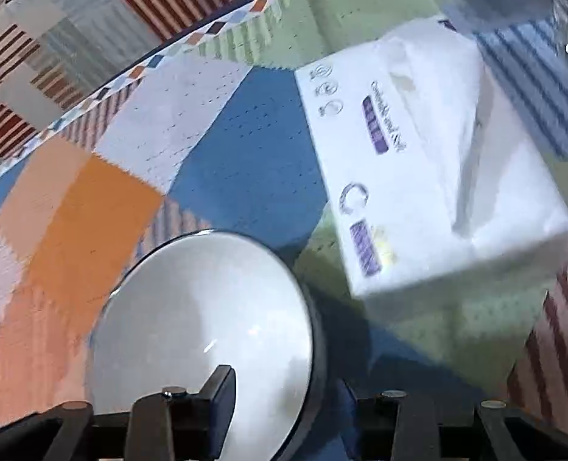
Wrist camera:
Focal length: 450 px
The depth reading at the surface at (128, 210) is 32.6 cm.
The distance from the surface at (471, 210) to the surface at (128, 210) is 24.9 cm.
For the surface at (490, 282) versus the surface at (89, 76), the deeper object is the surface at (89, 76).
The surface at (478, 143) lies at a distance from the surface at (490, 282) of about 6.0 cm.
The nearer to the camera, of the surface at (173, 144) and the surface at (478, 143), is the surface at (478, 143).
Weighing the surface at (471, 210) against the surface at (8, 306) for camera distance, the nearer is the surface at (471, 210).
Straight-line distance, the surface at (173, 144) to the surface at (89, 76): 103.0 cm.
